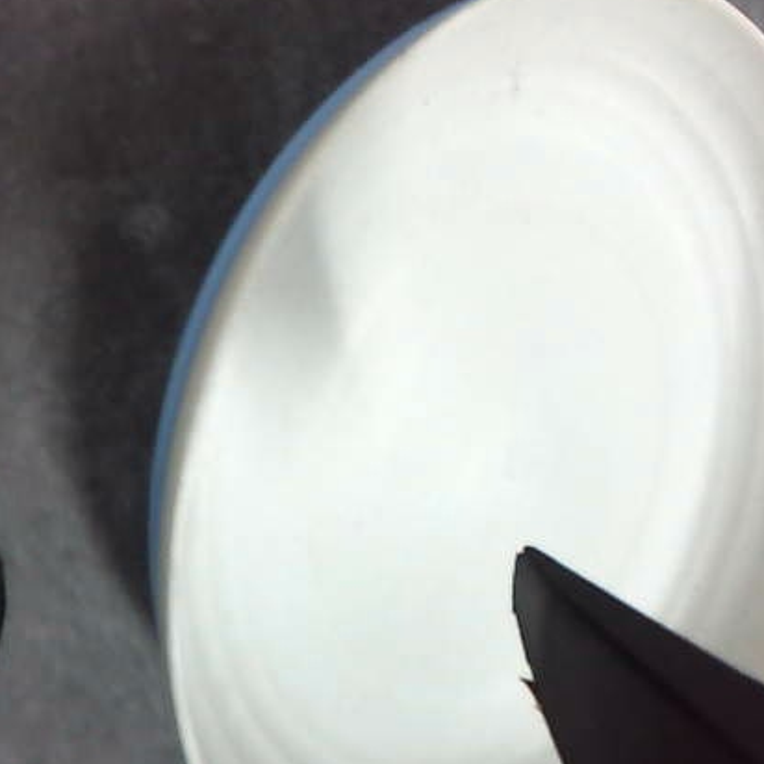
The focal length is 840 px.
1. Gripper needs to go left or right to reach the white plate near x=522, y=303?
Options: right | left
right
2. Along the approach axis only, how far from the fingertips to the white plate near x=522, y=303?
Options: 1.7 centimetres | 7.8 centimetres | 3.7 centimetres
7.8 centimetres
